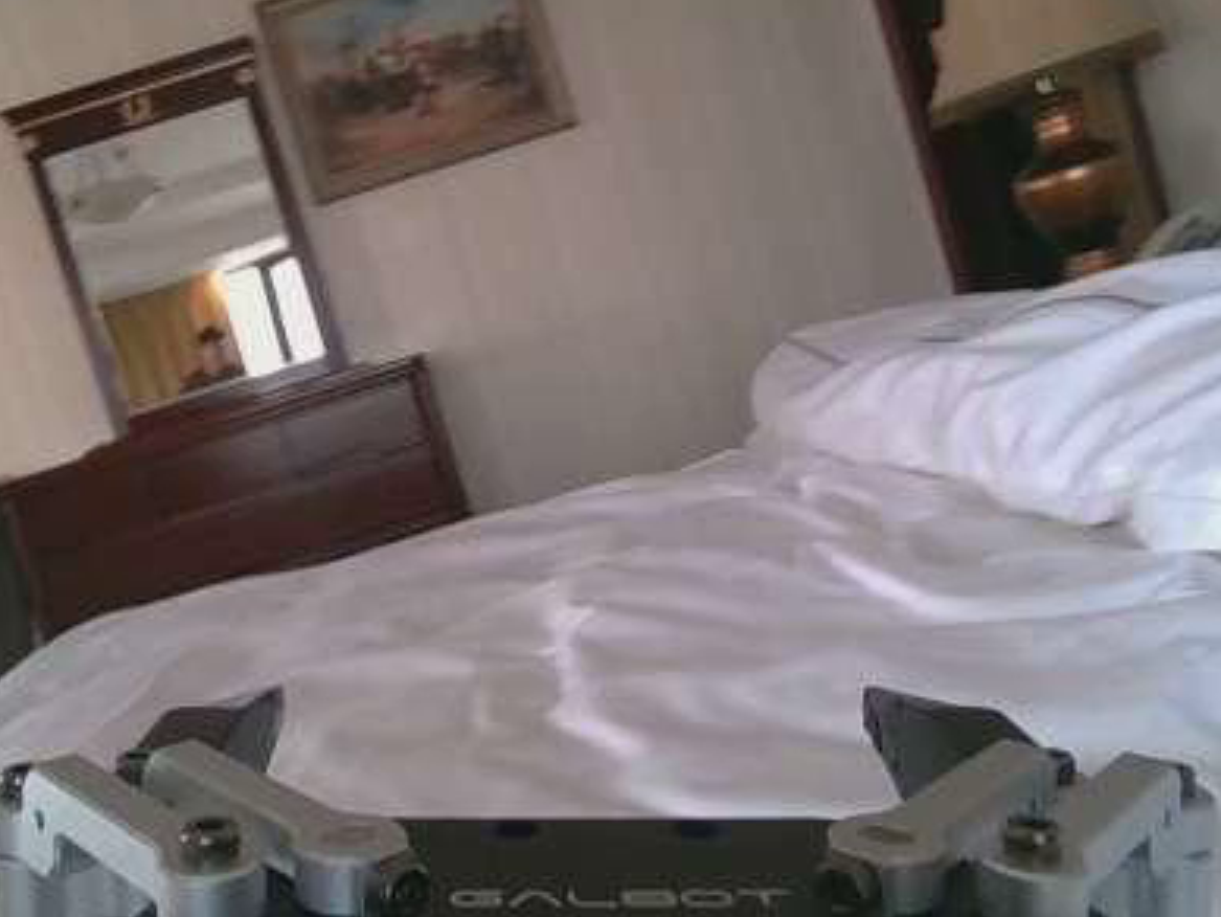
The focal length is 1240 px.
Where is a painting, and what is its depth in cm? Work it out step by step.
Location: (415, 61)
Edge pixels: (282, 106), (543, 24)
Span in the image = √((543 - 282)² + (106 - 24)²) = 274 px
Actual span ≈ 77.9 cm
Depth = focal length × actual span / span in the image = 1240 × 77.9 / 274 = 352.5 cm
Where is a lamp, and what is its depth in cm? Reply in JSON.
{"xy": [1027, 10], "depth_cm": 223.7}
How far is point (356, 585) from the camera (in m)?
1.345
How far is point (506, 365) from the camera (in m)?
3.575
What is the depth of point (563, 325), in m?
3.575
